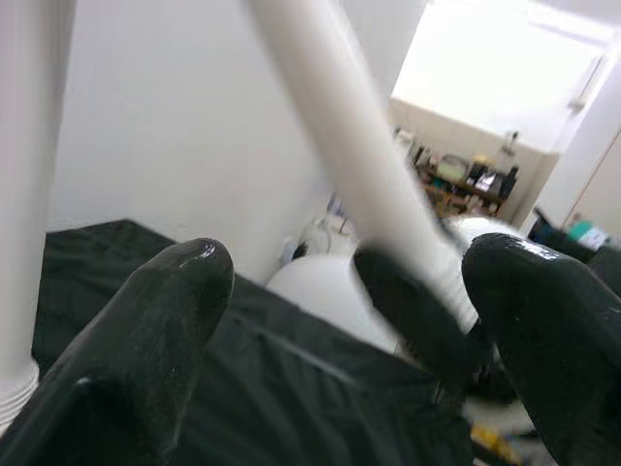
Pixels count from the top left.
### Roughly how far is the spot at 21,145 from the spot at 279,389 in the actual scene? Roughly is fine. Use a full sentence.
Taking depth into account, the spot at 21,145 and the spot at 279,389 are 34 cm apart.

### Roughly how far is the spot at 247,159 from the spot at 313,76 in the actual scene? Roughly is fine. Use a full sentence.
Taking depth into account, the spot at 247,159 and the spot at 313,76 are 71 cm apart.

### Roughly how far is the spot at 599,353 from the spot at 331,81 in the actual scene? Roughly is fine. Use a full sentence.
Taking depth into account, the spot at 599,353 and the spot at 331,81 are 15 cm apart.

### Say how much deeper the spot at 247,159 sits than the spot at 21,145. Roughly is fine. Use a full sentence.
Behind the spot at 21,145, at a greater camera distance, sits the spot at 247,159, by 66 cm.

### What's the range from the camera to the spot at 279,389? Roughly is fine. Use a full sentence.
From the lens, the spot at 279,389 is about 43 cm away.

